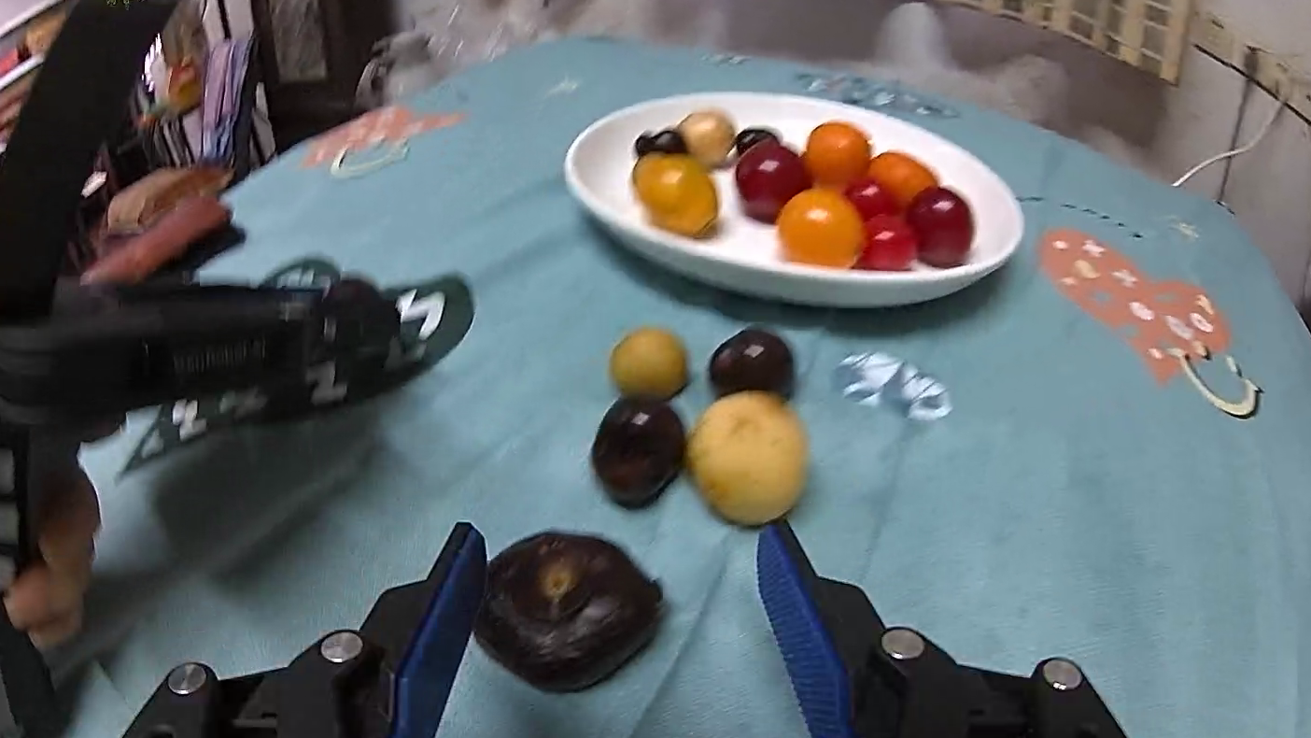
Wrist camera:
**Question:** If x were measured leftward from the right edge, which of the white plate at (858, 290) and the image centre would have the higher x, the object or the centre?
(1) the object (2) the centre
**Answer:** (2)

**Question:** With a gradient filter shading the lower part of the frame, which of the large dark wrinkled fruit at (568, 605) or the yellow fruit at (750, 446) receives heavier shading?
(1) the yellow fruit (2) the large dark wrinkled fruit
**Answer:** (2)

